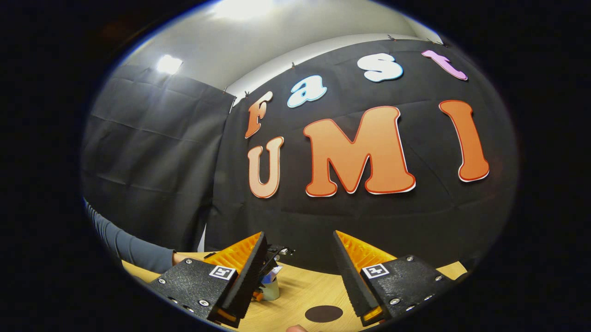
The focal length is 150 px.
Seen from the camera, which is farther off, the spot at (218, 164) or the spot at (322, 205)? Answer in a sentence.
Of the two, the spot at (218, 164) and the spot at (322, 205), the farther is the spot at (218, 164).
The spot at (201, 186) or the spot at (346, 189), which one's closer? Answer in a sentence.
Between the spot at (201, 186) and the spot at (346, 189), the nearer to the camera turns out to be the spot at (346, 189).
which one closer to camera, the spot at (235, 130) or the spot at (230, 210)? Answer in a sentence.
Looking at the spot at (235, 130) and the spot at (230, 210), the camera sits closer to the spot at (230, 210).
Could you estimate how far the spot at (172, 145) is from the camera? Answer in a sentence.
The photo places the spot at (172, 145) at a depth of 69.7 cm.
